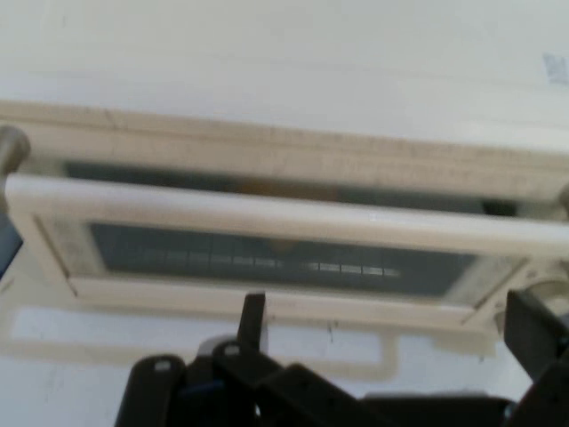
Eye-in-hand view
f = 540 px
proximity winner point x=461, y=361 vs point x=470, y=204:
point x=470, y=204
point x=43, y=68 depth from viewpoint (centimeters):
32.0
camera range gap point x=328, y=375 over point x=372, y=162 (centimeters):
22.2
